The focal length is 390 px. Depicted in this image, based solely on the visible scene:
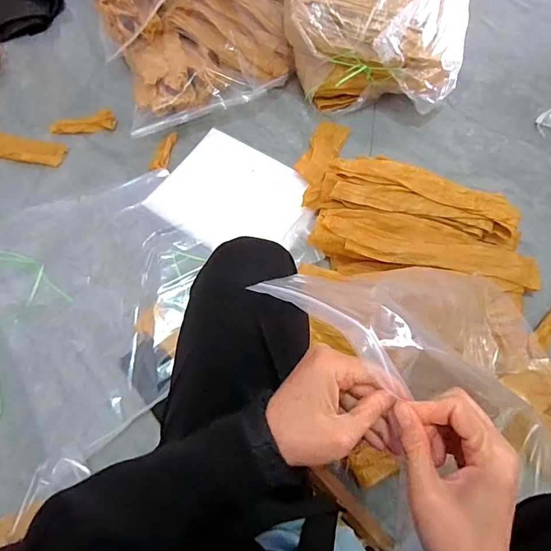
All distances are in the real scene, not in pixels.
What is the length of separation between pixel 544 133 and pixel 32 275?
122.3cm

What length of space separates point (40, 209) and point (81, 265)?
17.9 centimetres

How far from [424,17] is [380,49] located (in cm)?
12.5

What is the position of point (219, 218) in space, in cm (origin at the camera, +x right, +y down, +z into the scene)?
(-12.0, -13.2, 87.5)

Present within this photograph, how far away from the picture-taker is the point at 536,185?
846 mm

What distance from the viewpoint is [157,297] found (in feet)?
2.680

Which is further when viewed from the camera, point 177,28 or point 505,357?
point 177,28

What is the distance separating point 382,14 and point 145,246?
722 mm

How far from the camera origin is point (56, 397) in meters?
0.803

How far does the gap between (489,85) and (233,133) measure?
27.35 inches

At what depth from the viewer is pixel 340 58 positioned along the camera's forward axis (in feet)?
2.758

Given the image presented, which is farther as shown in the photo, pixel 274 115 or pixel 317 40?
pixel 274 115

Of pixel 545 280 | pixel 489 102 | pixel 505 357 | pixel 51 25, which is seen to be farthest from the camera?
pixel 51 25

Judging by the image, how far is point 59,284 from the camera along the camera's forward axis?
870 millimetres

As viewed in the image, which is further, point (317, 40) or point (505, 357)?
point (317, 40)

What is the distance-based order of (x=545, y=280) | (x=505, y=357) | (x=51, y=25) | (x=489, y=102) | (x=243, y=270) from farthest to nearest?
(x=51, y=25) > (x=489, y=102) > (x=545, y=280) > (x=505, y=357) > (x=243, y=270)

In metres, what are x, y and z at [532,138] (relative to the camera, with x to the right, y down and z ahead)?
(0.639, -0.339, 0.872)

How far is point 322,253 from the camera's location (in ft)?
2.644

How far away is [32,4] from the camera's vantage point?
112.4cm

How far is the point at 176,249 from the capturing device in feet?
2.757

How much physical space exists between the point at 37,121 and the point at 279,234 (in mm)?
743

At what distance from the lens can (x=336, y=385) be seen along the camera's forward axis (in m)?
0.287

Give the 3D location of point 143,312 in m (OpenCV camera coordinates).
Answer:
(-0.257, 0.067, 0.822)
